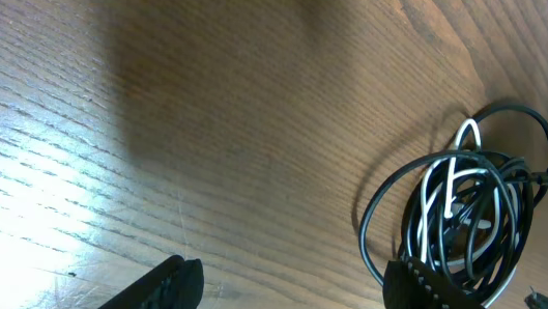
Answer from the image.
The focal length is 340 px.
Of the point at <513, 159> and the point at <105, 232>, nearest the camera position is the point at <105, 232>.
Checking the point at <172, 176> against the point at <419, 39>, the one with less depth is the point at <172, 176>.
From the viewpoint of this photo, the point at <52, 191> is 146 millimetres away.
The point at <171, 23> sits 145 millimetres from the camera.
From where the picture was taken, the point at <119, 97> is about 146 millimetres away.
